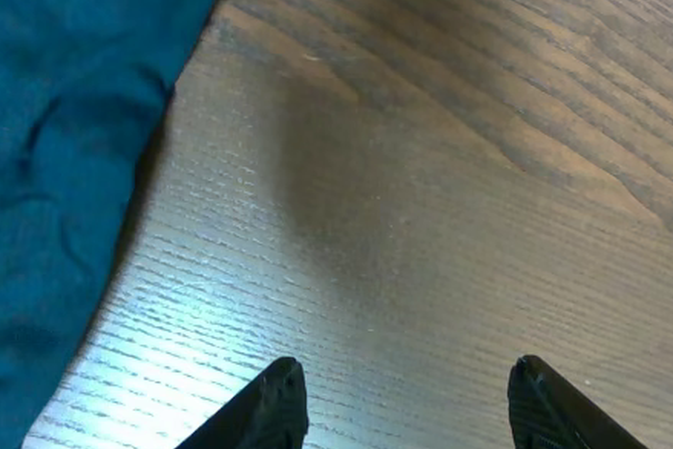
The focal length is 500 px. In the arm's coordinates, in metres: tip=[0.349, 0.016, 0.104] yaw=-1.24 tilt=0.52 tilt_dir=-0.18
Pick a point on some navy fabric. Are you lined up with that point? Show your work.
Navy fabric: at (62, 13)
Spot straight below the gripper: (331, 285)
Gap right in the picture ~ -0.090 m
Gap up in the picture ~ 0.094 m
Picture right, in the arm's axes = (cos(yaw), sin(yaw)) = (cos(-1.24), sin(-1.24)) = (0.325, -0.946)
Picture up, in the arm's axes = (-sin(yaw), cos(yaw)) = (0.946, 0.325)
Move = gap right * picture right + gap up * picture up = -0.090 * (0.325, -0.946) + 0.094 * (0.946, 0.325) = (0.060, 0.116) m
Target = tip + move = (0.349, 0.016) + (0.060, 0.116) = (0.409, 0.132) m
Distance to move = sqrt(0.060**2 + 0.116**2) = 0.131 m
Lined up (within 0.02 m)? 0.131 >= 0.02, so no
